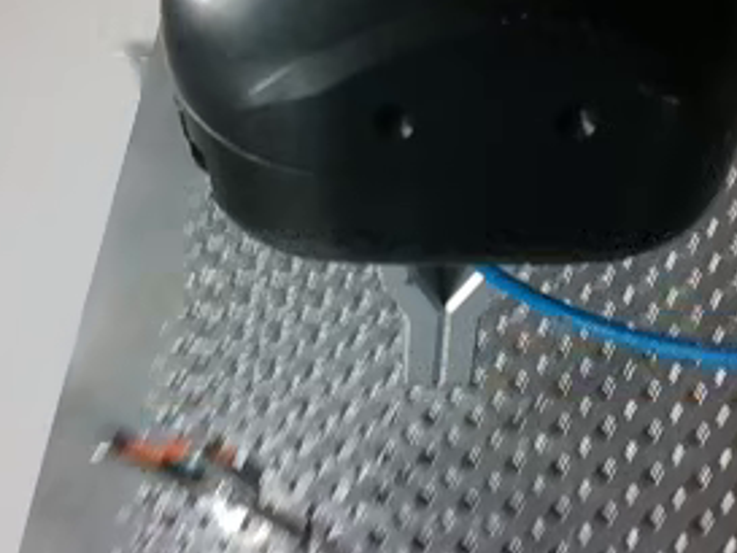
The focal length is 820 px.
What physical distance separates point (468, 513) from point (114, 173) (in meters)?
0.294

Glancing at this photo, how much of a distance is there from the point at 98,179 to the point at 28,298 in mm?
82

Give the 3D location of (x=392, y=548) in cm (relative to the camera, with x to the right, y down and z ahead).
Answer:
(1.1, 12.3, 36.4)

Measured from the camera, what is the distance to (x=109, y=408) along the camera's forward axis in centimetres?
41.5

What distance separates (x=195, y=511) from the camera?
38.7 centimetres

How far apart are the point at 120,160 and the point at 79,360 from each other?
135 mm

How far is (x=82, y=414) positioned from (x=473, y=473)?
200 millimetres

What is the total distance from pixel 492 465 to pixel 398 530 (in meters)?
0.052

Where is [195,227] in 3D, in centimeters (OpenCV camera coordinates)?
(-9.5, -2.7, 45.5)

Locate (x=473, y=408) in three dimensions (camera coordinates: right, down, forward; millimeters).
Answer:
(50, 63, 386)

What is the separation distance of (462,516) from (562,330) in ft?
0.337

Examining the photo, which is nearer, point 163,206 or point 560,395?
point 560,395

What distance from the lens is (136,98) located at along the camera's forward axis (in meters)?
0.515

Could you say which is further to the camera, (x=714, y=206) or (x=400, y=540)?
(x=714, y=206)

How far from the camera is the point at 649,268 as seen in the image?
405mm

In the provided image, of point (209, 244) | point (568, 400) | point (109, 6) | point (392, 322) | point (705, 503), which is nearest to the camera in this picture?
point (705, 503)

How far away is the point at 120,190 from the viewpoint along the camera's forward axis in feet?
1.560

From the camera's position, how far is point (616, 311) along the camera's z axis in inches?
15.65

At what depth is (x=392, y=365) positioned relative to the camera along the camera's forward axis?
402mm

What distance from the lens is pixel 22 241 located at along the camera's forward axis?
0.496m

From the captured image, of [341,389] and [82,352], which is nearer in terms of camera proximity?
[341,389]

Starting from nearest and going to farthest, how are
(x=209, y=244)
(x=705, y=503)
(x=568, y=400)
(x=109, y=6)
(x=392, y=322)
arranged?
1. (x=705, y=503)
2. (x=568, y=400)
3. (x=392, y=322)
4. (x=209, y=244)
5. (x=109, y=6)

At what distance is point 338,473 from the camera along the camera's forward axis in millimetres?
383
